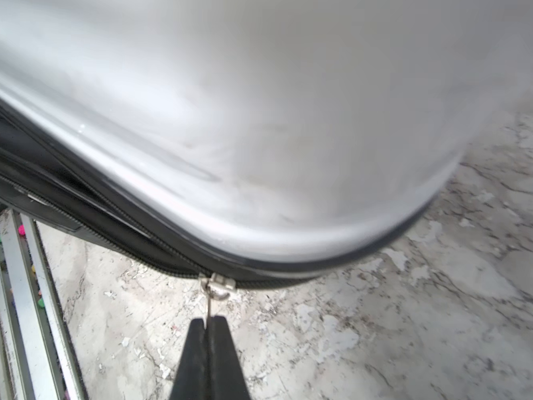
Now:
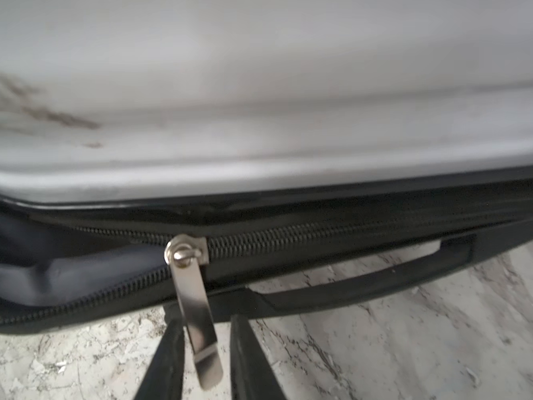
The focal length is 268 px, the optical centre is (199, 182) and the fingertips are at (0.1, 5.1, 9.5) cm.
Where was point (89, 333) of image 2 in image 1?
[276, 341]
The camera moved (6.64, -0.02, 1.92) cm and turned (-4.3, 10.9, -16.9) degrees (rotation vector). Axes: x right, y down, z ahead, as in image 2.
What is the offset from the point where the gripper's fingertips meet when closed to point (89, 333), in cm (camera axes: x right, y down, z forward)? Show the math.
In image 1: (276, 341)
Lens distortion: small
Without the rotation = (276, 341) rotated by (4.3, -10.9, 16.9) degrees = (179, 320)
Disparity in x = 179 - 89 = 90 px
Pixels from centre = 179 - 199 = -20 px
Depth = (focal length * move right - pixels from centre * move ahead) / disparity = (268 * 6.64 - (-20) * 1.92) / 90 = (1779.52 - (-38.4)) / 90 = 1817.92 / 90 = 20.2 cm
Right of the camera ~ -8.4 cm
Down from the camera ~ 10.6 cm
From the fingertips = (right, down, depth) - fingertips = (-8.4, 10.6, 20.2) - (0.1, 5.1, 9.5) = (-8.5, 5.5, 10.7) cm
Would closing now pinch that exact spot? no
